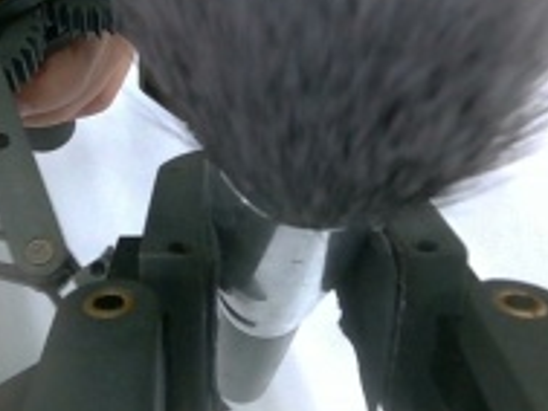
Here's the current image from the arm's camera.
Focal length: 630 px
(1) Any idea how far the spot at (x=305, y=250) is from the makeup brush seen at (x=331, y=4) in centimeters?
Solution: 3.6 cm
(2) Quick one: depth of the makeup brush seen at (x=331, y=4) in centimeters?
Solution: 5.1 cm
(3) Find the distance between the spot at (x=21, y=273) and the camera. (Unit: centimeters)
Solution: 11.8 cm
